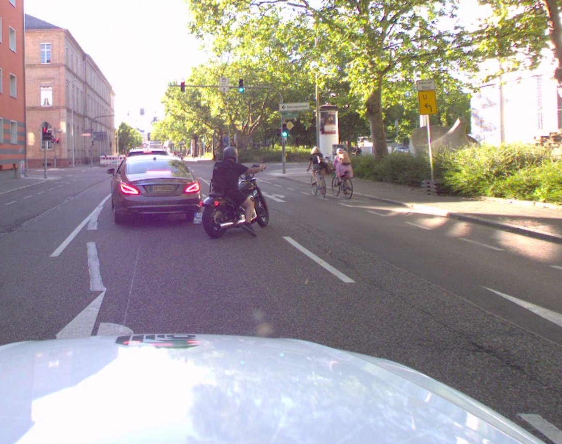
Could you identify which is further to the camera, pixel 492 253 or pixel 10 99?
pixel 10 99

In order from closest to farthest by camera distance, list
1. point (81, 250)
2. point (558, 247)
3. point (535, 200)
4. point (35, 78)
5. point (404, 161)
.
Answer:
point (81, 250)
point (558, 247)
point (535, 200)
point (404, 161)
point (35, 78)

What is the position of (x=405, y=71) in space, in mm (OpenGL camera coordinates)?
(5335, 6918, -24069)

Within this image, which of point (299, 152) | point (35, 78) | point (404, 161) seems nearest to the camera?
point (404, 161)

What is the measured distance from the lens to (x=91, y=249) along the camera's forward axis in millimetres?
7345

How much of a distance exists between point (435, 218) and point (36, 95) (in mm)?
42296

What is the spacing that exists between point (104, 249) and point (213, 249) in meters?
1.69

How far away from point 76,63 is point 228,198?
48866 mm

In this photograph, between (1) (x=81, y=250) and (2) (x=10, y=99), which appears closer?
(1) (x=81, y=250)

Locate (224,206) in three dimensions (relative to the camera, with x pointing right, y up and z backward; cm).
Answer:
(-108, 26, -895)

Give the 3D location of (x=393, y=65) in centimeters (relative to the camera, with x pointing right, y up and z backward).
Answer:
(455, 669, -2243)

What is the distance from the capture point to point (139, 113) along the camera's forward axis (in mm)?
48604

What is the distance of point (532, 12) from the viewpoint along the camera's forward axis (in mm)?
15677

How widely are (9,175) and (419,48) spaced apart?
22498mm

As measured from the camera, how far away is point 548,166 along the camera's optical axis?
45.4 feet

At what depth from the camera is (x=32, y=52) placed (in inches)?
1653

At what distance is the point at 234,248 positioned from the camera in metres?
7.83

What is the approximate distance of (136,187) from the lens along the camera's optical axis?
31.0 ft

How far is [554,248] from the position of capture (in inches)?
358

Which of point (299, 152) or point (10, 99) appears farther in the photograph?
point (299, 152)

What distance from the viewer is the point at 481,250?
849cm

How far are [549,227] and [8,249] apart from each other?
9.59 metres

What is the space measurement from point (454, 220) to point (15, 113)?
24.4 m
